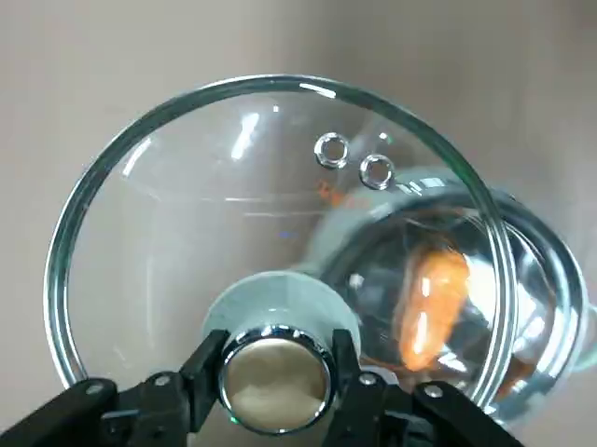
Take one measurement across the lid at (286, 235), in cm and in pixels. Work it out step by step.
Real size ≈ 23.0 cm
Edge pixels: (58, 224), (508, 246)
Size in pixels = sqrt((508 - 58)^2 + (246 - 224)^2) = 451 px
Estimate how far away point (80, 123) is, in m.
0.411
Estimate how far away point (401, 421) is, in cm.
9.7
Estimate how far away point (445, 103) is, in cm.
40.5
